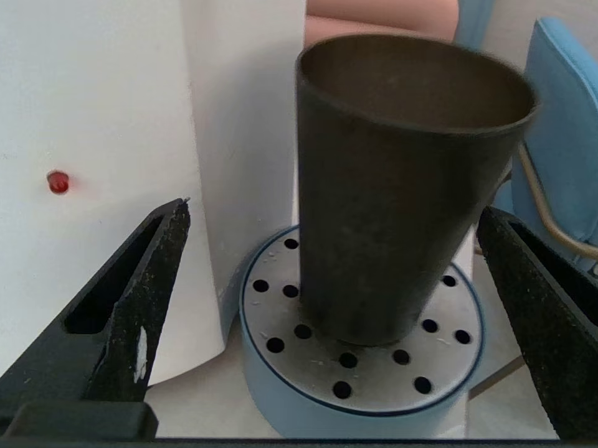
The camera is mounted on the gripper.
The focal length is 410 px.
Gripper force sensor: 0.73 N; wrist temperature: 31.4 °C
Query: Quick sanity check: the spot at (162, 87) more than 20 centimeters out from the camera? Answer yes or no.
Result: no
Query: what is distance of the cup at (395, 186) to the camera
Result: Close to 12.5 centimeters.
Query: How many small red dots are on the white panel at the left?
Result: There is one small red dot on the panel.
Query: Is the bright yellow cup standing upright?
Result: It's upright, but dark, not yellow.
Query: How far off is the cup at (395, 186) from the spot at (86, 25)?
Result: About 9.8 centimeters.
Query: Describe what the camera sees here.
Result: A dark cup stands on a round metal plate with holes in it, set on a light blue base. A white panel with a small red dot is on the left, and blue and pinkish objects are in the background. Black gripper fingers show at both sides of the view.
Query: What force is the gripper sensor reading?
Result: 0.73 N
